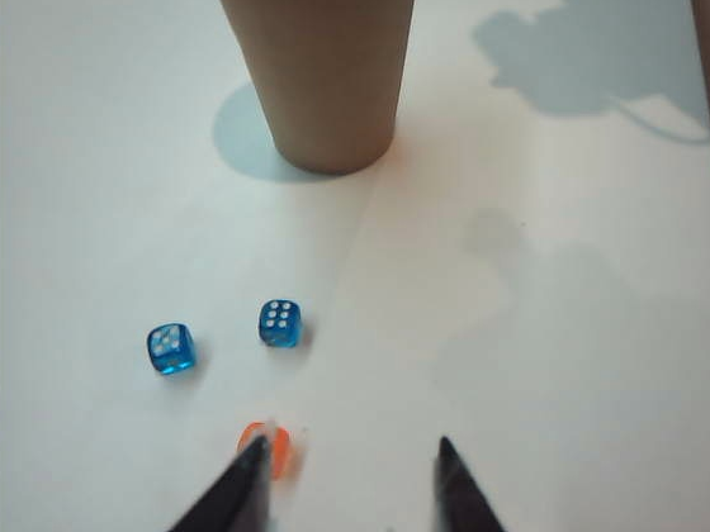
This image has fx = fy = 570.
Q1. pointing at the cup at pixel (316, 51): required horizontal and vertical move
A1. 2.1 centimeters to the left, then 4.0 centimeters up

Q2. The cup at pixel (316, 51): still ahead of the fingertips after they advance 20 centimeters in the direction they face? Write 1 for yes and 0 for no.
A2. 0

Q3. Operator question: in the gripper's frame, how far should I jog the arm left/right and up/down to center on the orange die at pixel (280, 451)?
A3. 2.7 centimeters to the left, then 5.4 centimeters down

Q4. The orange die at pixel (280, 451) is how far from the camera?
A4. ~16.2 centimeters

